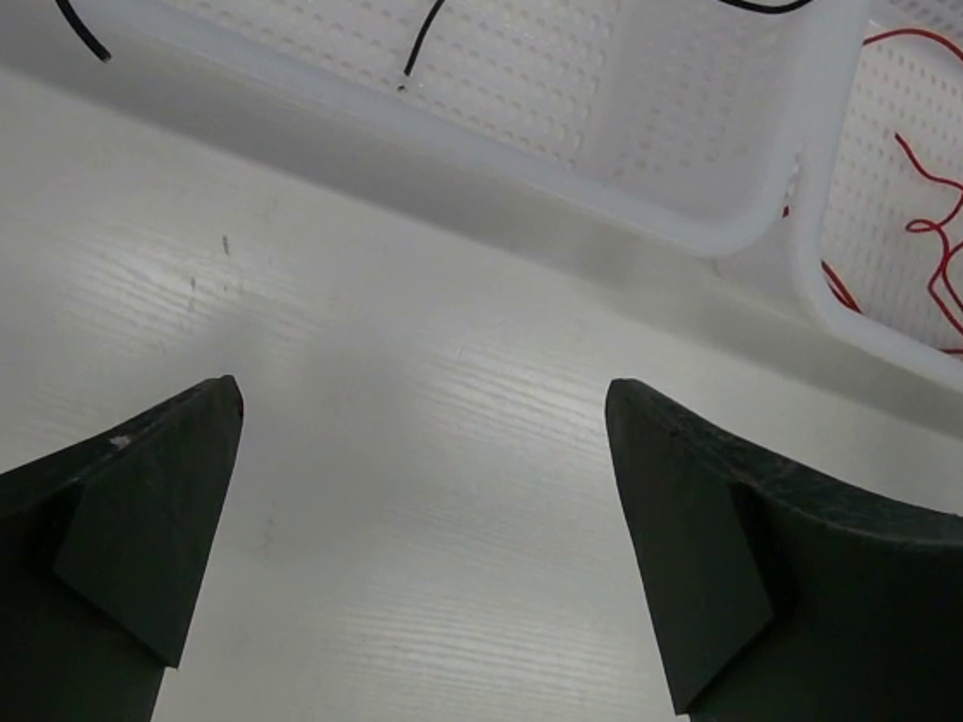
How far in front of the tool tip does the basket near (579, 78) sit along the approach axis, ignoring sideways offset? I need it in inches.
Approximately 9.4in.
Could you tell me how far to the left or right the basket near (579, 78) is from the fingers? I need it in inches.
3.0in to the right.
